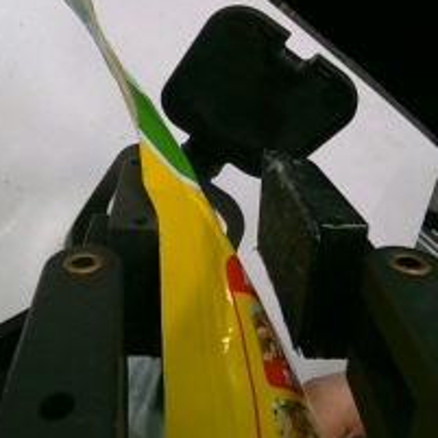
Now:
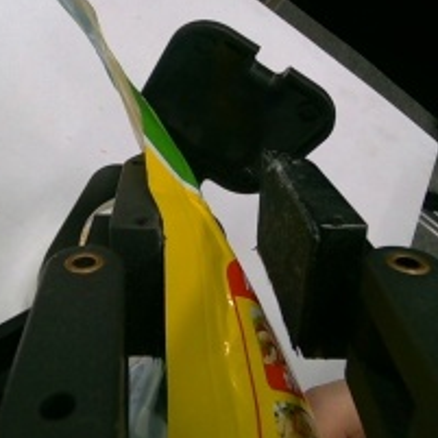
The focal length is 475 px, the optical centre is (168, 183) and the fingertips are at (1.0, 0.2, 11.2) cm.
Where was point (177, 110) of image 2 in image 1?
[202, 94]
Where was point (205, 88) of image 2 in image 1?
[235, 71]
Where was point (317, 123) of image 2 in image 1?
[339, 109]
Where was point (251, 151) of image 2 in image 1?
[269, 140]
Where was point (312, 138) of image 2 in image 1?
[333, 124]
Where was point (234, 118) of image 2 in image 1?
[259, 103]
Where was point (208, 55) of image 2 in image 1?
[240, 39]
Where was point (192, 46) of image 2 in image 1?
[227, 30]
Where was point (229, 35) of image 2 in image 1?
[263, 20]
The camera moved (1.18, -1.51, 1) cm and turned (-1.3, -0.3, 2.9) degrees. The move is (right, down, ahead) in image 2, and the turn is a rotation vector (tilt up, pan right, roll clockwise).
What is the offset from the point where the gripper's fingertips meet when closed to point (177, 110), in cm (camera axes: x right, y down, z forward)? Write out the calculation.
Same point in image 1: (202, 94)
Lens distortion: small
With the camera's turn undone = (202, 94) rotated by (1.3, 0.3, -2.9) degrees = (200, 81)
Parallax in y = 81 − 110 = -29 px
Pixels from centre = 81 − 183 = -102 px
Depth = (focal length × move down − pixels from centre × move ahead) / parallax = (475 × (-1.51) − (-102) × 1) / (-29) = (-717.25 − (-102)) / (-29) = -615.25 / (-29) = 21.2 cm
Right of the camera = (x − centre x) × depth / focal length = (177 − 168) × 21.2 / 475 = 0.4 cm
Down from the camera = (y − centre y) × depth / focal length = (110 − 183) × 21.2 / 475 = -3.3 cm
Offset = (right, down, depth) − fingertips = (0.4, -3.3, 21.2) − (1.0, 0.2, 11.2) = (-0.6, -3.5, 10.0) cm
Is that point where the fingertips would close? no
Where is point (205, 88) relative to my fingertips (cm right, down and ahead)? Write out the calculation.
Same point in image 1: (235, 71)
Lens distortion: small
With the camera's turn undone = (235, 71) rotated by (1.3, 0.3, -2.9) degrees = (232, 56)
Parallax in y = 56 − 88 = -32 px
Pixels from centre = 56 − 183 = -127 px
Depth = (focal length × move down − pixels from centre × move ahead) / parallax = (475 × (-1.51) − (-127) × 1) / (-32) = (-717.25 − (-127)) / (-32) = -590.25 / (-32) = 18.4 cm
Right of the camera = (x − centre x) × depth / focal length = (205 − 168) × 18.4 / 475 = 1.4 cm
Down from the camera = (y − centre y) × depth / focal length = (88 − 183) × 18.4 / 475 = -3.7 cm
Offset = (right, down, depth) − fingertips = (1.4, -3.7, 18.4) − (1.0, 0.2, 11.2) = (0.4, -3.9, 7.2) cm
Is that point where the fingertips would close? no
